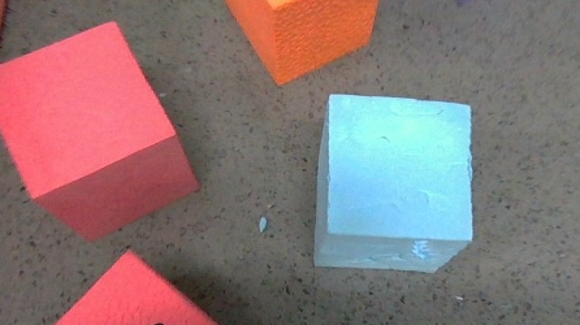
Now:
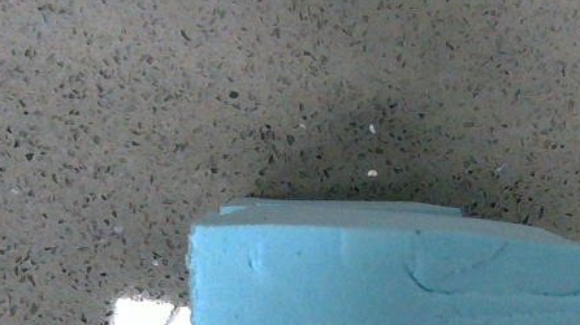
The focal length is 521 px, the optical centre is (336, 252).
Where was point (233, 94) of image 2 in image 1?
out of view
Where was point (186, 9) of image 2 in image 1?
[578, 114]
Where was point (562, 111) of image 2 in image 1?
out of view
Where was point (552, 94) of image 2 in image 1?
out of view
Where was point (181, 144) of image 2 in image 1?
out of view
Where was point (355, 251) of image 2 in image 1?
moved
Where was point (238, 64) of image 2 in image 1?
out of view
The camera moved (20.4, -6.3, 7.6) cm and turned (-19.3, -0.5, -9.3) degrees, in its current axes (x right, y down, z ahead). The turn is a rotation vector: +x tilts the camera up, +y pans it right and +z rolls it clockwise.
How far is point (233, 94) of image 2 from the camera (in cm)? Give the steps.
In image 1: out of view, so can't triangulate
Depth by eye ≈ 17.5 cm
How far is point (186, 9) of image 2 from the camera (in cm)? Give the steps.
In image 1: (578, 114)
Lens distortion: small
Without the rotation = (578, 114) rotated by (19.3, 0.5, 9.3) degrees = (659, -49)
Parallax in x = 659 - 186 = 473 px
Pixels from centre = 659 - 336 = 323 px
Depth = (focal length × move right - pixels from centre × move ahead) / parallax = (521 × 20.4 - 323 × 7.6) / 473 = (10628.4 - 2454.8) / 473 = 8173.6 / 473 = 17.3 cm
